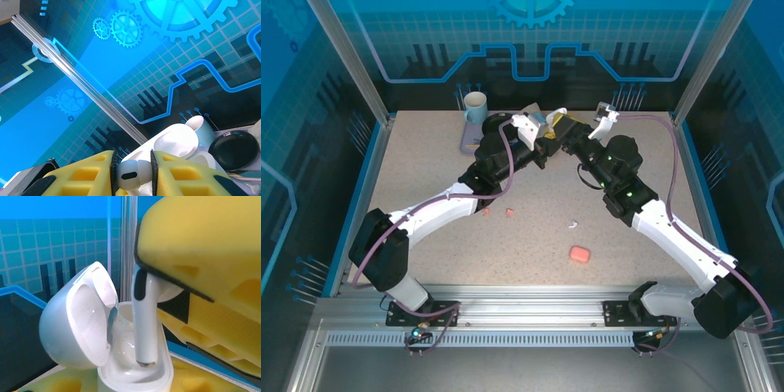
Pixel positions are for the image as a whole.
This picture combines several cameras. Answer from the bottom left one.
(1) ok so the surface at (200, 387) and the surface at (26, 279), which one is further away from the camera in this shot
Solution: The surface at (26, 279) is the more distant one.
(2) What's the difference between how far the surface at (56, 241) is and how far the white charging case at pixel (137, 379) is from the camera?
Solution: It's 473 millimeters deeper.
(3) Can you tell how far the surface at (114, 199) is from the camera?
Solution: Close to 650 millimeters.
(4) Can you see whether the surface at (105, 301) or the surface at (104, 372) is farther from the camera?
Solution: The surface at (105, 301) is more distant.
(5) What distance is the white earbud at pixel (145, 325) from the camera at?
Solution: Roughly 52 millimeters from the viewpoint.
